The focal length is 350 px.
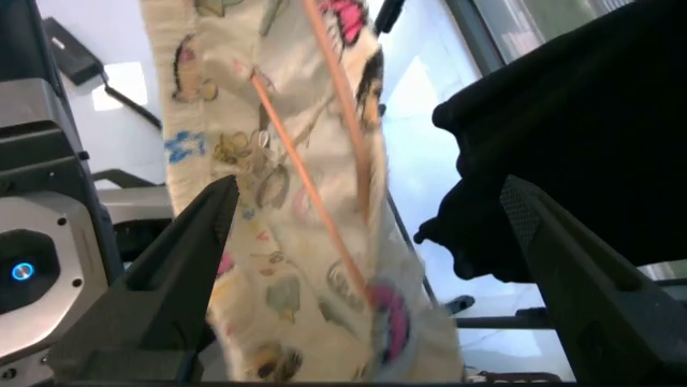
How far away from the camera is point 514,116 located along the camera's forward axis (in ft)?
1.526

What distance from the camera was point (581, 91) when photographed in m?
0.394

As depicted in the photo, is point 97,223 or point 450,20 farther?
point 450,20

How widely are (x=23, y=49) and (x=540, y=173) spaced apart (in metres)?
0.649

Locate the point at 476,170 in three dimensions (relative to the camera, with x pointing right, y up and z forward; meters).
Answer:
(0.213, 0.037, 0.541)

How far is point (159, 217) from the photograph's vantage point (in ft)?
2.577

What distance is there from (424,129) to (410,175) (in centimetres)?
21.5

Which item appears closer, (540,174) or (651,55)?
(651,55)

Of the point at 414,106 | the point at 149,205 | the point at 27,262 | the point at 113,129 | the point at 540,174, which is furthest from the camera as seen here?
the point at 414,106

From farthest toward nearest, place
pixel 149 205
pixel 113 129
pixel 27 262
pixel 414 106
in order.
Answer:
pixel 414 106, pixel 113 129, pixel 149 205, pixel 27 262

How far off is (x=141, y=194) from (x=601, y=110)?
85.6cm

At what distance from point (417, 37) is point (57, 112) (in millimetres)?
1462

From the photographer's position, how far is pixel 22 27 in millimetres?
365

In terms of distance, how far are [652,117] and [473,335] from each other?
95.2 centimetres

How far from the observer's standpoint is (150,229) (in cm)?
78.5

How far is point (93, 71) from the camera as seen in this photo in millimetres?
1060

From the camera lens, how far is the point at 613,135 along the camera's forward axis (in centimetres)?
40.9

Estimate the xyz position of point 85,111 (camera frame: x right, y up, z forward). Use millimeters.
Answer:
(-778, 252, 1045)

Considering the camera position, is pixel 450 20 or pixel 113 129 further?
pixel 450 20

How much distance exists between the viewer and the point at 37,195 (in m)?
0.353

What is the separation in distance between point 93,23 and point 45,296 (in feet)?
3.884

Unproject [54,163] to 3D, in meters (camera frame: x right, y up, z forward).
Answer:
(-0.306, 0.032, 0.366)

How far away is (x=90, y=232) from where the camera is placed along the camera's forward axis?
0.358m
